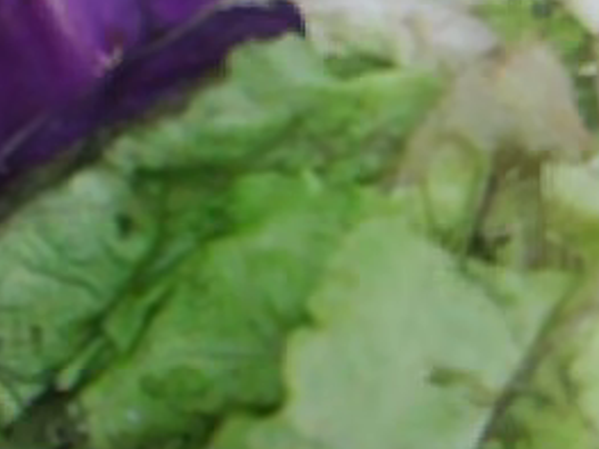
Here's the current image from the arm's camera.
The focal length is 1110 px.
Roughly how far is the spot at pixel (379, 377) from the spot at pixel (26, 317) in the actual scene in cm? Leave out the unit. 3.8
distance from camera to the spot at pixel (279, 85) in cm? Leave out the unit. 10.6
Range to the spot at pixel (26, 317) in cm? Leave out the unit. 10.8
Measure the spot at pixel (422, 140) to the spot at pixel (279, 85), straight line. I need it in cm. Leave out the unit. 1.5
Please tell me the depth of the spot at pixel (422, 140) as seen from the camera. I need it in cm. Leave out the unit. 10.3
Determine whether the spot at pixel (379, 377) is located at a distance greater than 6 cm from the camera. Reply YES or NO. YES.
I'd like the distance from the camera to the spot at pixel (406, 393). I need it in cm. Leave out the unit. 9.2
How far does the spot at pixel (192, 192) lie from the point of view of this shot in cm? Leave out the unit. 10.6
